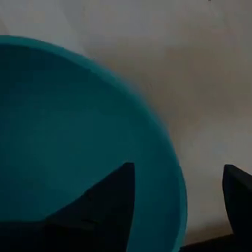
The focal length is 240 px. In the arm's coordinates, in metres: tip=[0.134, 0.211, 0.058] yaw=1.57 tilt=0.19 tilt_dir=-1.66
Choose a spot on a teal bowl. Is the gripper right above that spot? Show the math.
Teal bowl: pixel (26, 140)
Where the gripper would land: (187, 126)
Gap right in the image ≈ -0.115 m
Gap up in the image ≈ -0.010 m
Image right, in the arm's axes = (cos(yaw), sin(yaw)) = (cos(1.57), sin(1.57)) = (0.001, 1.000)
Image up, in the arm's axes = (-sin(yaw), cos(yaw)) = (-1.000, 0.001)
Move = gap right × image right + gap up × image up = -0.115 × (0.001, 1.000) + (-0.010) × (-1.000, 0.001) = (0.010, -0.115) m
Goal = tip + move = (0.134, 0.211) + (0.010, -0.115) = (0.144, 0.096) m
Length of the move = √(0.010² + (-0.115)²) = 0.115 m
Lined up (within 0.02 m)? 0.115 ≥ 0.02, so no
